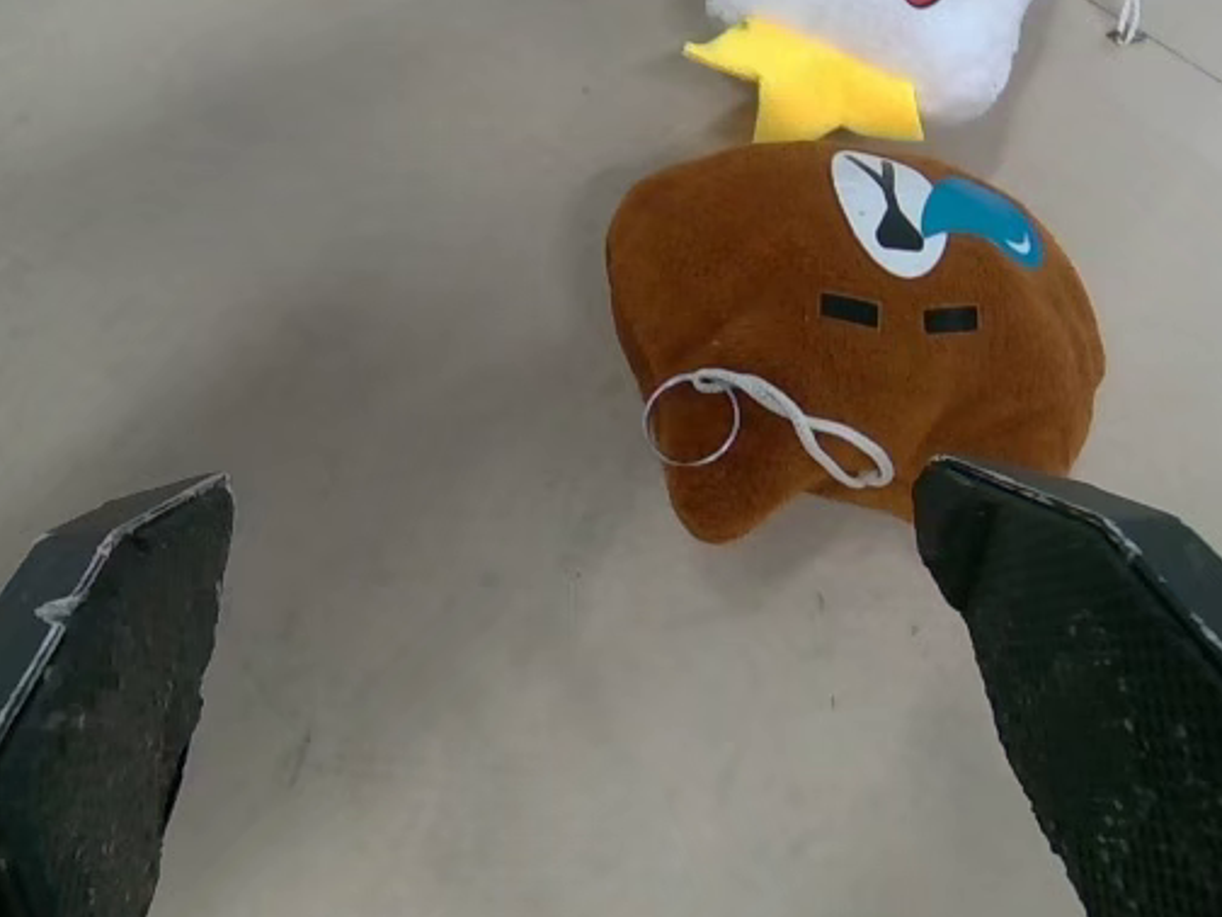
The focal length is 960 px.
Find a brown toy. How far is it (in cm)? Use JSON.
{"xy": [840, 314], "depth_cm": 17.1}
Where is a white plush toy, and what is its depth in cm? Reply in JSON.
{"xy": [874, 3], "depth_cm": 21.8}
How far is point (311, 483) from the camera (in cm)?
19.2
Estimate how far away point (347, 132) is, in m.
0.233
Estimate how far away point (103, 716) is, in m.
0.070
